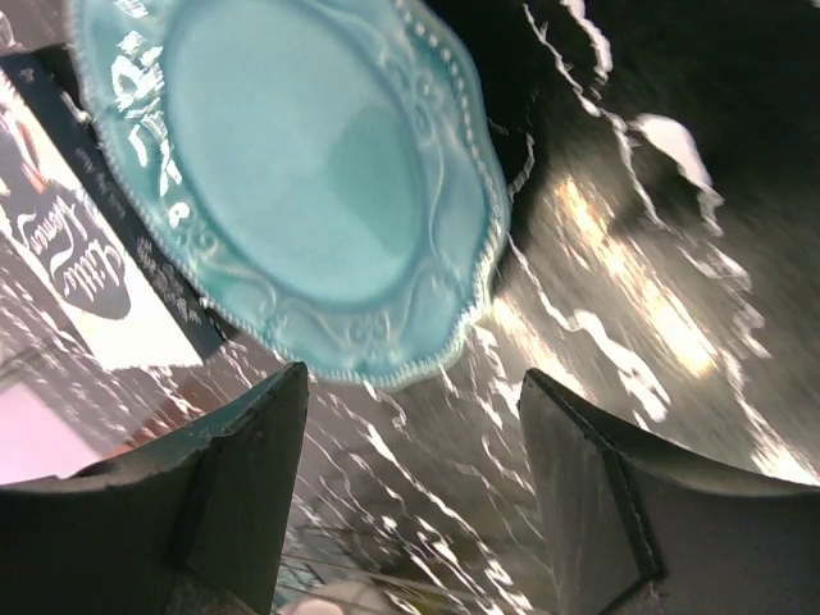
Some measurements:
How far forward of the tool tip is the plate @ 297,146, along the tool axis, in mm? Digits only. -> 96
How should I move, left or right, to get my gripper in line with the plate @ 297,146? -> left
